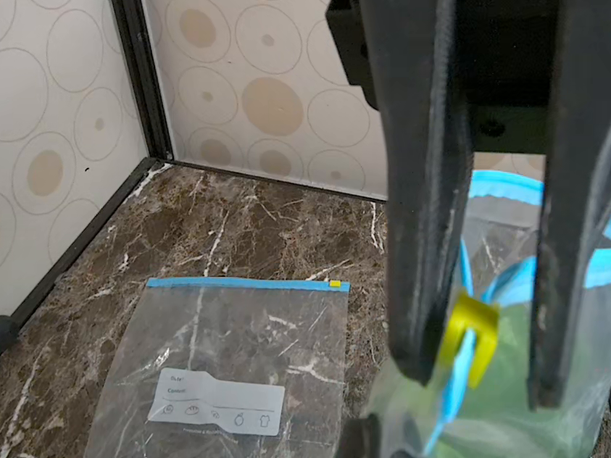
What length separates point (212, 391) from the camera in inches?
22.94

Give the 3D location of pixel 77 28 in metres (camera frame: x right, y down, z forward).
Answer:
(-0.303, -0.259, 0.689)

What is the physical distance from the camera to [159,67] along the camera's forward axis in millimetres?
822

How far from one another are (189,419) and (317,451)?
0.139 meters

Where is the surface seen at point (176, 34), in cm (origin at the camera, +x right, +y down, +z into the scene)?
(-19.6, -28.7, 76.9)

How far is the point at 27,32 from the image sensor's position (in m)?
0.617

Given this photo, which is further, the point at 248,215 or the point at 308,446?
the point at 248,215

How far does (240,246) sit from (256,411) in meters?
0.233

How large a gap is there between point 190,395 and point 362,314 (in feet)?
0.714

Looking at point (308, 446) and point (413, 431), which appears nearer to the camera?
point (413, 431)

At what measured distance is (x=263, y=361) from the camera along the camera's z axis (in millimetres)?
616

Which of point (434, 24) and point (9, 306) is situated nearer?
point (434, 24)

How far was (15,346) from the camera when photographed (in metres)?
0.645

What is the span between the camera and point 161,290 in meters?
0.686

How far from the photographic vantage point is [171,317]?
2.132 ft

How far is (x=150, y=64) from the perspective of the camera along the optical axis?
0.806 meters

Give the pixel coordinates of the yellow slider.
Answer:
[473,339]

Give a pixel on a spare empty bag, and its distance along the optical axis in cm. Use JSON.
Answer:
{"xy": [214, 407], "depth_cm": 57.1}
